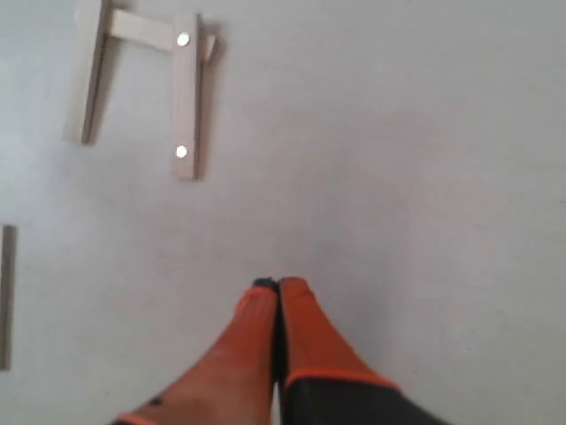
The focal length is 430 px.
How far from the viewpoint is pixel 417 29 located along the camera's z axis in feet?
0.856

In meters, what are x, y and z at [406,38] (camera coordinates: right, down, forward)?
(0.074, -0.093, 0.262)

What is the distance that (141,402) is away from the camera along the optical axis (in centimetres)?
29.6

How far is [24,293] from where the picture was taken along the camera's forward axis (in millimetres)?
322

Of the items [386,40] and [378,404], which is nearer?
[378,404]

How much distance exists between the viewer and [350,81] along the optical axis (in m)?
0.269

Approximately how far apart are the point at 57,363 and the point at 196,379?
0.974ft

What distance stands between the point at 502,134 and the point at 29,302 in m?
0.335

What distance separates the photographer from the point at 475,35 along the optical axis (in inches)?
9.94

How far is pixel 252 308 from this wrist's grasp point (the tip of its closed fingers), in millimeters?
25

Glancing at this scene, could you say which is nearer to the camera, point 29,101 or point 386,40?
point 386,40

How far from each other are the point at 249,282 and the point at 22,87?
8.91 inches

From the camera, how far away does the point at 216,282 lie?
28.6cm

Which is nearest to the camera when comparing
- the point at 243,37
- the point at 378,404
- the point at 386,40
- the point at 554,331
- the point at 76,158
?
the point at 378,404

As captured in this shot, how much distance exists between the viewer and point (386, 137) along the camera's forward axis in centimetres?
26.2

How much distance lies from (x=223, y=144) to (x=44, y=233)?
0.492ft

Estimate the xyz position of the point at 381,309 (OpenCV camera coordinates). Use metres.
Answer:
(0.059, 0.068, 0.259)

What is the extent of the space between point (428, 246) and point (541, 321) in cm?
6.9

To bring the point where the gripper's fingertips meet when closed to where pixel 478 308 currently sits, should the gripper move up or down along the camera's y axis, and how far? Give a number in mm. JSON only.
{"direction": "down", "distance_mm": 32}

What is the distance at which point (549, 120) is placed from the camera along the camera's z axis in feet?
0.791

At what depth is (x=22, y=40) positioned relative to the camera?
331 millimetres

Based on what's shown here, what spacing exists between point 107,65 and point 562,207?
301mm

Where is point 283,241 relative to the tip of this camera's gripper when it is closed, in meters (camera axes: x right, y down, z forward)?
(0.002, -0.002, 0.155)

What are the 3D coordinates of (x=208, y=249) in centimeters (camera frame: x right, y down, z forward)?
(-4.9, 3.6, 28.8)

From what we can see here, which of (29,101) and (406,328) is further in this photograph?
(29,101)

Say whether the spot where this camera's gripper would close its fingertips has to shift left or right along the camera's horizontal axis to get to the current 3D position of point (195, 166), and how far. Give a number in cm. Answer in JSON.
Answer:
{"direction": "left", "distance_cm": 5.7}

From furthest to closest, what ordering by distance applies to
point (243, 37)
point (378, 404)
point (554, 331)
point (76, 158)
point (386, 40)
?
point (76, 158) → point (243, 37) → point (386, 40) → point (554, 331) → point (378, 404)
